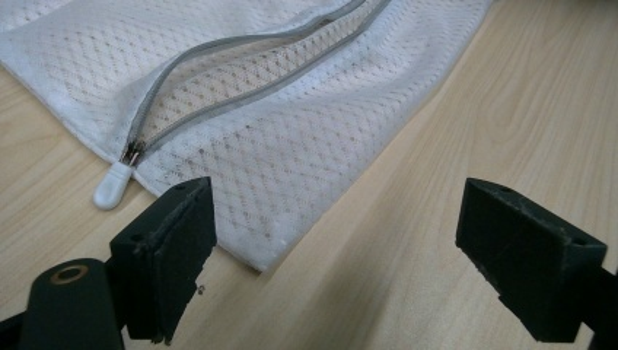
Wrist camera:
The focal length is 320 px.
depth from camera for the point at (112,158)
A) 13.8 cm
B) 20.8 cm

A

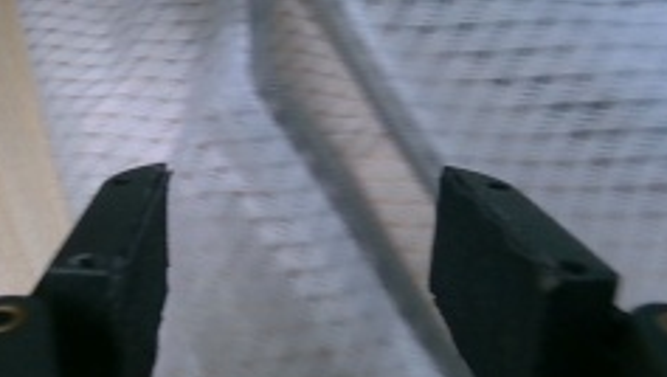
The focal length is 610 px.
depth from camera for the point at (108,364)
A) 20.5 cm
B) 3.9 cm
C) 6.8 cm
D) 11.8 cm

C

